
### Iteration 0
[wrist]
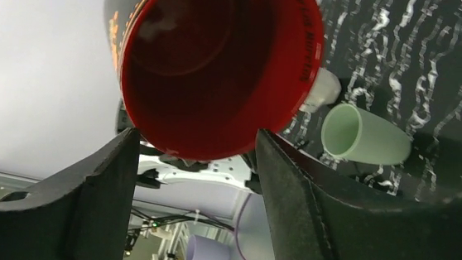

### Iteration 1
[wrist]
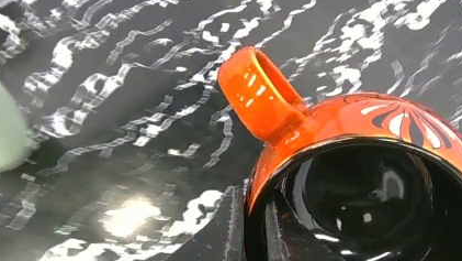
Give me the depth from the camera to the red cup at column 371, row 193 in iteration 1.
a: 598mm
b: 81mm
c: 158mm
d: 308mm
c
